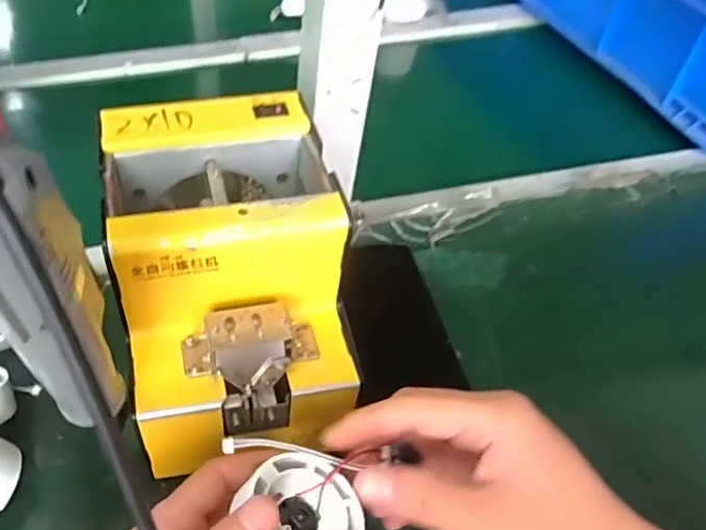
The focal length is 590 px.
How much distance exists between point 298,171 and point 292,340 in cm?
12.1

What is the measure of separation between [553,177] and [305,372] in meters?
0.378

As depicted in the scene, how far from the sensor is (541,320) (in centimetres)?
49.4

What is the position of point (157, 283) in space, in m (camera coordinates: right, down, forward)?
(-0.104, 0.010, 0.300)

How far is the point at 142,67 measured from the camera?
716mm

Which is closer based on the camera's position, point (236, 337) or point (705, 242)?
point (236, 337)

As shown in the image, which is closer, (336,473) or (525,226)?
(336,473)

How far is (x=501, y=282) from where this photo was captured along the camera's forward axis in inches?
19.85

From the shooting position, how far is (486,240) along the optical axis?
1.758 feet

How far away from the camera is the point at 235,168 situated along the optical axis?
1.199 ft

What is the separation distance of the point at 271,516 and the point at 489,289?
326 millimetres

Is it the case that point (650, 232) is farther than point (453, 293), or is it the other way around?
point (650, 232)

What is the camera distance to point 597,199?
0.582 m

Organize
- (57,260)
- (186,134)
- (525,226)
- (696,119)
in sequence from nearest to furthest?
(57,260)
(186,134)
(525,226)
(696,119)

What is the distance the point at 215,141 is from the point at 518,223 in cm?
30.2

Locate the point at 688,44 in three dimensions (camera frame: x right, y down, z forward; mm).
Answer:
(310, -200, 677)

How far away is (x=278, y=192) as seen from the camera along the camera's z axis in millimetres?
387

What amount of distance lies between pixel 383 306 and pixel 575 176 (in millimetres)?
223

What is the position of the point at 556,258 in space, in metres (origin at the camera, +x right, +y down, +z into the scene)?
(0.163, 0.001, 0.537)

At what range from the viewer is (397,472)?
0.247m

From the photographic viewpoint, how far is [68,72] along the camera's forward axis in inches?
26.70

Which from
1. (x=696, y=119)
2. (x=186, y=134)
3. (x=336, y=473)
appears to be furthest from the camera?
(x=696, y=119)

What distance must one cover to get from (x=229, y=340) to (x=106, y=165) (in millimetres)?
124
